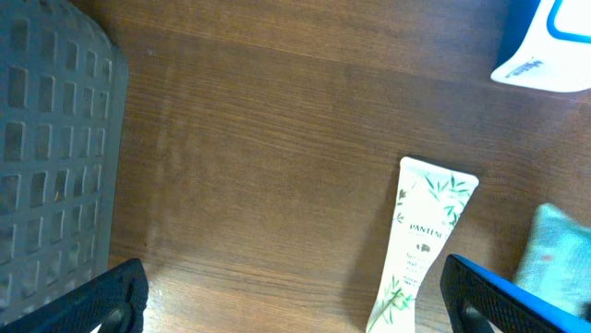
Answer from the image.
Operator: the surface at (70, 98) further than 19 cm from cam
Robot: yes
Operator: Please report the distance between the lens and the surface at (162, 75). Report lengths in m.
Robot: 0.34 m
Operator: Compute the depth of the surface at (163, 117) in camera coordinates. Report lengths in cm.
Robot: 34 cm
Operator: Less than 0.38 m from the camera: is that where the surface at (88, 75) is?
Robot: yes
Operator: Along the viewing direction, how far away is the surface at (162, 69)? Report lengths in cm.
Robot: 34 cm
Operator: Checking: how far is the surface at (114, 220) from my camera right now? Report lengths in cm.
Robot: 35 cm
